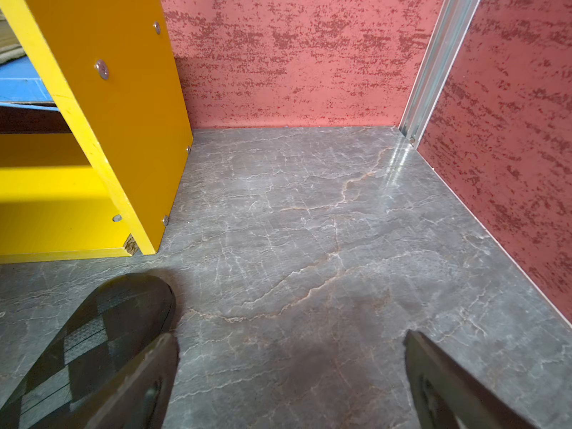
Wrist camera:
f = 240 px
depth at pixel 456,386 - 6.9cm
depth reading for pixel 335,267 - 22.7cm
measured depth of pixel 310,140 - 38.0cm
pixel 342,93 depth from viewpoint - 41.9cm
pixel 484,127 distance to camera - 33.0cm
farther from viewpoint pixel 296,119 vs pixel 91,85 - pixel 296,119
est. distance pixel 335,267 to pixel 91,85 - 21.9cm
